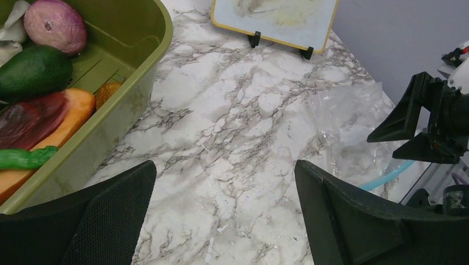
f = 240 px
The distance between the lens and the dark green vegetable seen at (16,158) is 0.249 m.
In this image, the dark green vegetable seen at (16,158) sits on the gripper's left.
